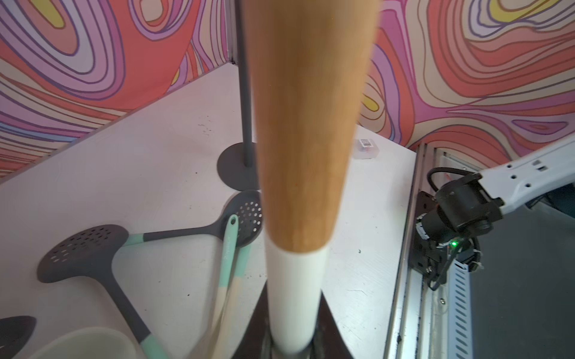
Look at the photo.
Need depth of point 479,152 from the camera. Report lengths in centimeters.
around 58.3 centimeters
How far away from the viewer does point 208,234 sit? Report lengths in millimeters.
around 372 millimeters
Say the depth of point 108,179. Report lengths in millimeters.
around 405 millimeters
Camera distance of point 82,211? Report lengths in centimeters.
around 36.0 centimeters
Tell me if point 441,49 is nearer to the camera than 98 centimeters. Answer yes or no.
yes
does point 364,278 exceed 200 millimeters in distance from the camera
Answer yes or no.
yes
